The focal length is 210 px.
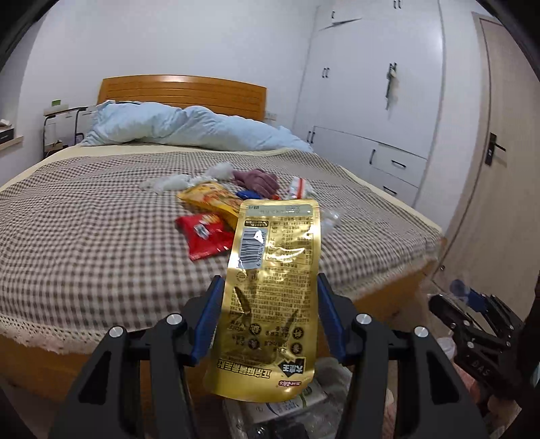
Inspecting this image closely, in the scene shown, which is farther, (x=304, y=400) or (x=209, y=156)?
(x=209, y=156)

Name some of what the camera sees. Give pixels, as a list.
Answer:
- door (500, 162)

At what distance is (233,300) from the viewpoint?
11.3cm

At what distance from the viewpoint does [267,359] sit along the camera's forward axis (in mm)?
92

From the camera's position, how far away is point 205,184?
0.358 metres

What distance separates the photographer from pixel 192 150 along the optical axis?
0.904m

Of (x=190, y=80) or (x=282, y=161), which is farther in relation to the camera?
(x=190, y=80)

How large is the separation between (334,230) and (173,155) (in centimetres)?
69.7

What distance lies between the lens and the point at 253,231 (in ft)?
0.450

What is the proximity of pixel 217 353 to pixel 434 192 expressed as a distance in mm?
1410

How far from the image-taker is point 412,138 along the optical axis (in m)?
1.043

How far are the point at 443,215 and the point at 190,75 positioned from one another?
7.969 feet

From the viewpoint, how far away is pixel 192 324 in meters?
0.074

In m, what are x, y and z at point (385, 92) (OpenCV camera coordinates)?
(0.884, -1.024, 1.128)

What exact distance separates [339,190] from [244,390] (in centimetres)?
67.7

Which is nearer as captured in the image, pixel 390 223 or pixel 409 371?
pixel 409 371

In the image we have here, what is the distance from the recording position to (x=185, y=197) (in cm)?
32.5

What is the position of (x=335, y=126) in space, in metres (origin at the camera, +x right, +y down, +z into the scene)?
(0.628, -0.945, 1.698)
